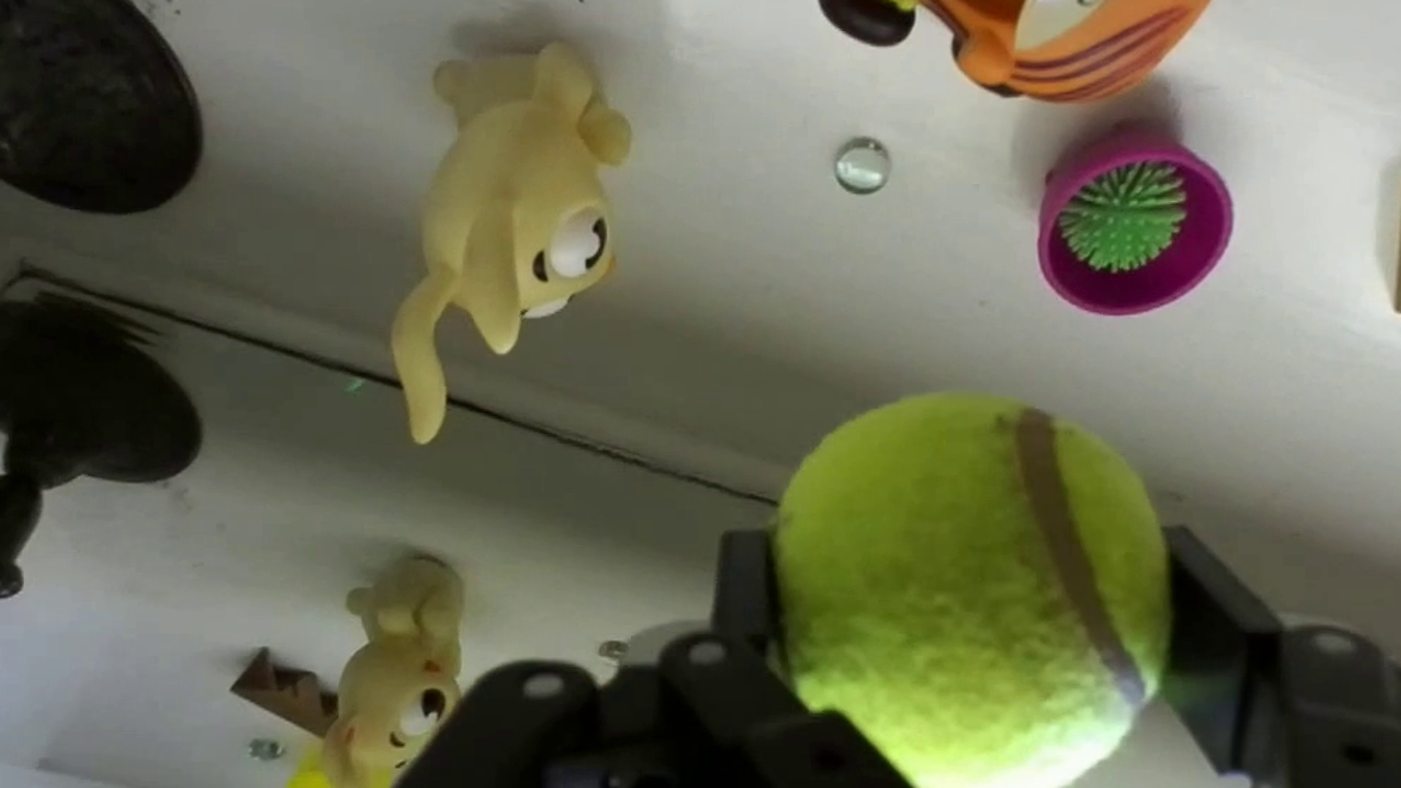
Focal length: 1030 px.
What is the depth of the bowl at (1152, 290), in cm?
34.1
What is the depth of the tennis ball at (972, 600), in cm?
14.3
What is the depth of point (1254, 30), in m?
0.314
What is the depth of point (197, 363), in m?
0.434
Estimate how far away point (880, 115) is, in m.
0.342
